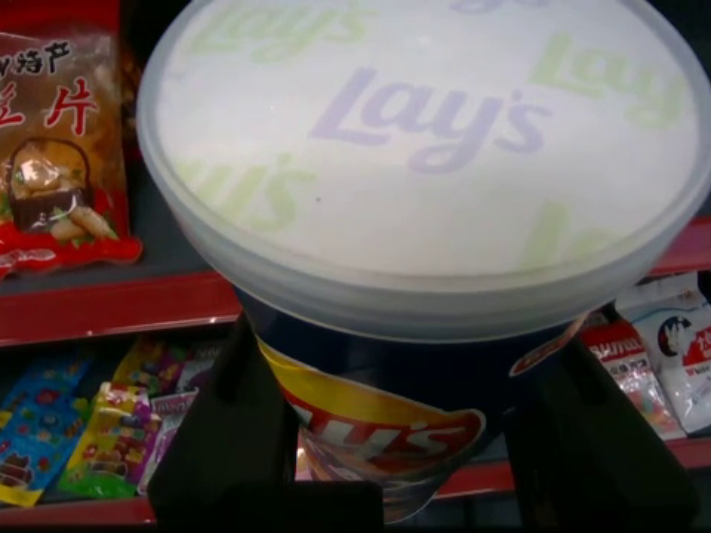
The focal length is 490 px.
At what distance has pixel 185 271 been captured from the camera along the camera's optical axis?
0.33 m

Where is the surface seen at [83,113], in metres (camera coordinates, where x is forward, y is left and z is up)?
(0.368, 0.207, 0.117)

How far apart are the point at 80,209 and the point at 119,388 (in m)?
0.48

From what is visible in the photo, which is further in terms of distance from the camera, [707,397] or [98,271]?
[707,397]

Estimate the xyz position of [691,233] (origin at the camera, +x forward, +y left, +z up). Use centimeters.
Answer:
(31.8, -22.3, 2.2)

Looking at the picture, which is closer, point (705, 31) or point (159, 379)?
point (705, 31)

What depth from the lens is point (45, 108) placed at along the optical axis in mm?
362

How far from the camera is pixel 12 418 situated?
71.9 centimetres

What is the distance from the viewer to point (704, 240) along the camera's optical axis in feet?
1.04

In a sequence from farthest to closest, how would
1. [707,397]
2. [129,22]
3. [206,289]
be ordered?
[707,397] > [129,22] > [206,289]

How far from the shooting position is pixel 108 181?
1.204 ft

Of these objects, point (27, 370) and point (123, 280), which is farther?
point (27, 370)

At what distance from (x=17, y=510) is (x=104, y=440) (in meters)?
0.13

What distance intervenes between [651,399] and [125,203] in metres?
0.67

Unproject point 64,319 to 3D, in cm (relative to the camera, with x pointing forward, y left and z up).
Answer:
(34.3, 20.7, -3.7)

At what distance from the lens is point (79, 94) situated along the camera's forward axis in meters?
0.37

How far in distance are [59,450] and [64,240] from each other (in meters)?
0.49

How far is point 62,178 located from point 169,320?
128 millimetres

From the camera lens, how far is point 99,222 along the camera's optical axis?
13.51 inches

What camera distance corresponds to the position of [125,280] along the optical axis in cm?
33.5

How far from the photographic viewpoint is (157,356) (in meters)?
0.78

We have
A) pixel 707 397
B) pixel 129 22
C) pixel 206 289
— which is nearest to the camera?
pixel 206 289

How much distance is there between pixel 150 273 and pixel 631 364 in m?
0.63
